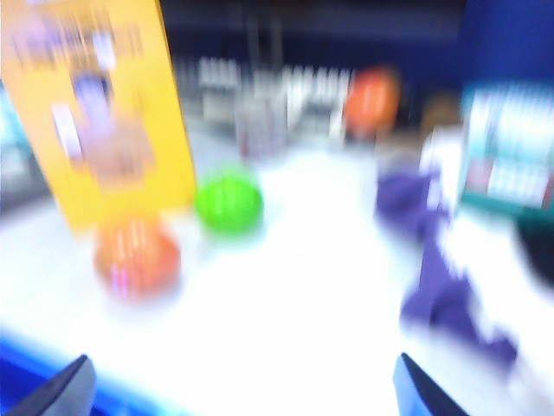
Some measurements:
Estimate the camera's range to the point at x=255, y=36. That's 26.7 inches.
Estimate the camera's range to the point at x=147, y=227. That's 14.7 inches.
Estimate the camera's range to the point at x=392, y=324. That's 14.0 inches.
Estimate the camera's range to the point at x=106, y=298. That's 15.5 inches.
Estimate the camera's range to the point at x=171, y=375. That's 12.8 inches.
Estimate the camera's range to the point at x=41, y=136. That's 15.4 inches.
